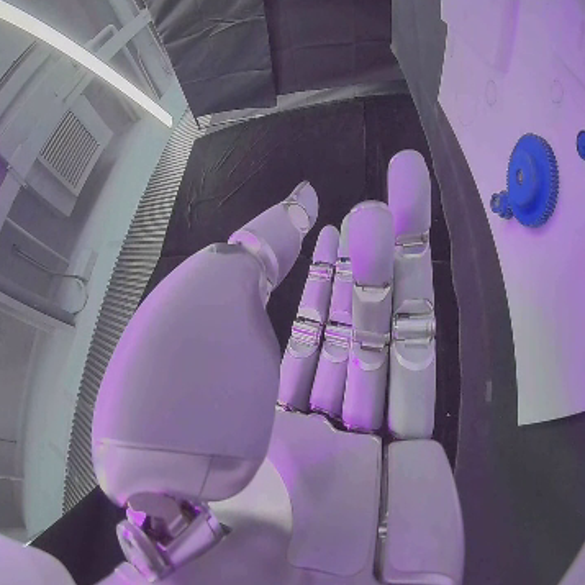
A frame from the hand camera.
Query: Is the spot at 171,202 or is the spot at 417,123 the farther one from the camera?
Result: The spot at 171,202.
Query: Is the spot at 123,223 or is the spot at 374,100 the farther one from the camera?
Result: The spot at 123,223.
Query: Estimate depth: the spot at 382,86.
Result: 939 mm.
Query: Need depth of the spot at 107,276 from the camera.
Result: 1135 mm.
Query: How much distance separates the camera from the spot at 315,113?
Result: 1043 mm.
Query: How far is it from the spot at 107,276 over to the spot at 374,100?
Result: 1782 mm.
